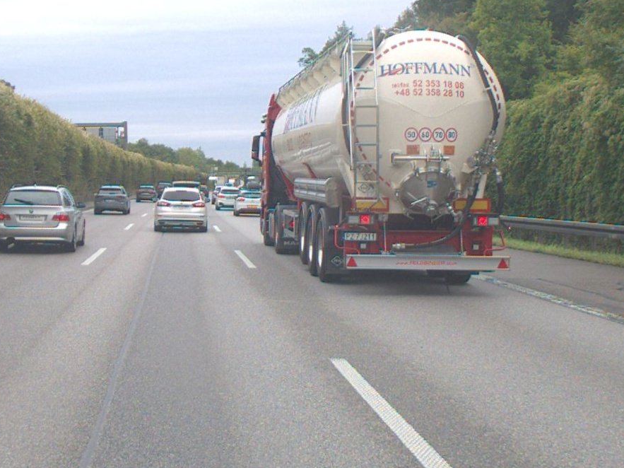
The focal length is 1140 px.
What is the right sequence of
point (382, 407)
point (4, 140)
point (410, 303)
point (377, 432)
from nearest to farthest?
point (377, 432), point (382, 407), point (410, 303), point (4, 140)

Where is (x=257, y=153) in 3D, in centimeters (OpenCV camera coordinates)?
(-148, -209, 3083)

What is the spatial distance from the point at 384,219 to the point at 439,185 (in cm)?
89

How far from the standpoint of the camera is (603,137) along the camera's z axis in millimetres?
30935

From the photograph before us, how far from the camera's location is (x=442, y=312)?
14.3m

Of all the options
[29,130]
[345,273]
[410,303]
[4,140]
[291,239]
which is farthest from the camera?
[29,130]

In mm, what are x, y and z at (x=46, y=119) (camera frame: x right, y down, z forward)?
(-12555, -5129, 52949)

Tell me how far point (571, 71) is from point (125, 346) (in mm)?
28821

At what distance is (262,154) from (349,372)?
71.1 feet

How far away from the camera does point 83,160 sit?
75.7 metres

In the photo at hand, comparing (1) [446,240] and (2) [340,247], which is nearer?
(1) [446,240]

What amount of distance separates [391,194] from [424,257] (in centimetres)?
101

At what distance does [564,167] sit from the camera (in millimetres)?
34819

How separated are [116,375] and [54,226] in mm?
15113

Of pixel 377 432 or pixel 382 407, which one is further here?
pixel 382 407

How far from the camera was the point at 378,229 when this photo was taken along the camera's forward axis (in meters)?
17.5

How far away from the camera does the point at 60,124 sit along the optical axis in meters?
58.0

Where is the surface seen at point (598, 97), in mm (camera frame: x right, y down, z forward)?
(7816, -3588, 32105)

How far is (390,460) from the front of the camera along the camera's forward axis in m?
6.55

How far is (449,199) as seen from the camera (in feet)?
51.5

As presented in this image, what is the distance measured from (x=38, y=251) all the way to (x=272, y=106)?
711 cm

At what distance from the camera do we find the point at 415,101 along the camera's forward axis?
1575cm

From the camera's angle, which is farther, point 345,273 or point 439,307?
point 345,273
